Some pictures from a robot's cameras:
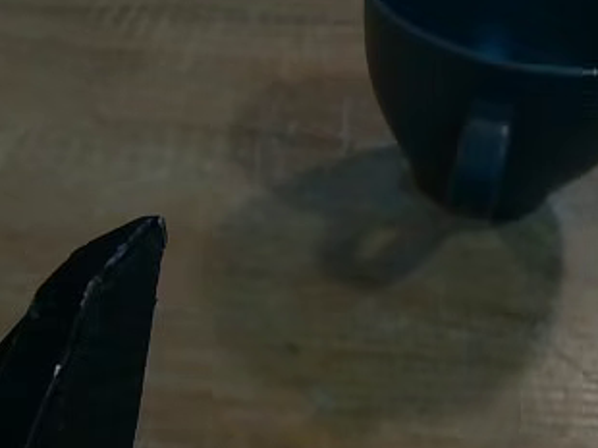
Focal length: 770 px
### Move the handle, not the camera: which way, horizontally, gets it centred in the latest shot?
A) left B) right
A) left

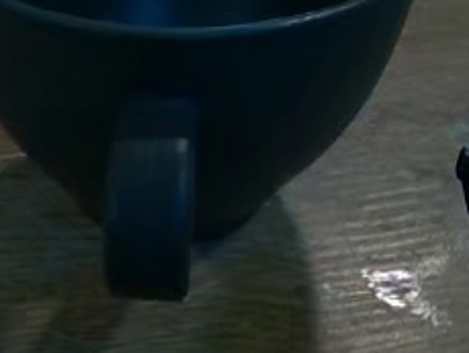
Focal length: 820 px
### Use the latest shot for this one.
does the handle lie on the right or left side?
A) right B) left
B) left

